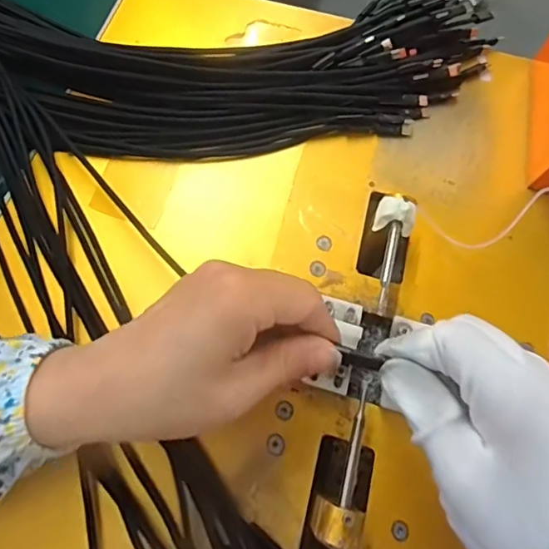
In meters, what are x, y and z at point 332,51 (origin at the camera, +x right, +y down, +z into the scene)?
(0.042, -0.164, 0.345)

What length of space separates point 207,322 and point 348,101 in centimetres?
21.6

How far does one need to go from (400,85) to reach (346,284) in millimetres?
153

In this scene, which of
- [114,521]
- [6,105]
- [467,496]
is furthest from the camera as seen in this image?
[6,105]

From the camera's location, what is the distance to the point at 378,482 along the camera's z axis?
30.9 centimetres

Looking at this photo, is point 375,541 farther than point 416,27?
No

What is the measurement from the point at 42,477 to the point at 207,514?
0.10m

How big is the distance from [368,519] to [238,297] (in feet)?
0.51

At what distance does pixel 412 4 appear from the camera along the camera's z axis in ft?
1.21

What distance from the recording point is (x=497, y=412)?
0.21 m

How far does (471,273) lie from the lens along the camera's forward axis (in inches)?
13.76

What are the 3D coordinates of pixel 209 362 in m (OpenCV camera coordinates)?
(-0.027, 0.033, 0.222)

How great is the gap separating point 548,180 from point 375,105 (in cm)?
12.3

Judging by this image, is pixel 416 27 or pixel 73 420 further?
pixel 416 27

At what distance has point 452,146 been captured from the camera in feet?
1.19

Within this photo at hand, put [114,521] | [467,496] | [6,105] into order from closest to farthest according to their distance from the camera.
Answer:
1. [467,496]
2. [114,521]
3. [6,105]

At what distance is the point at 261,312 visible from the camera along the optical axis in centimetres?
22.4

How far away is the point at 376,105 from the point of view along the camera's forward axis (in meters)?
0.36

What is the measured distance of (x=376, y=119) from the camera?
1.174 feet

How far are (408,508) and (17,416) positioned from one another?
205mm

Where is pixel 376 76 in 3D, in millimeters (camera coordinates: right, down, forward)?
(75, -147, 353)

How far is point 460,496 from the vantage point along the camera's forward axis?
218 mm
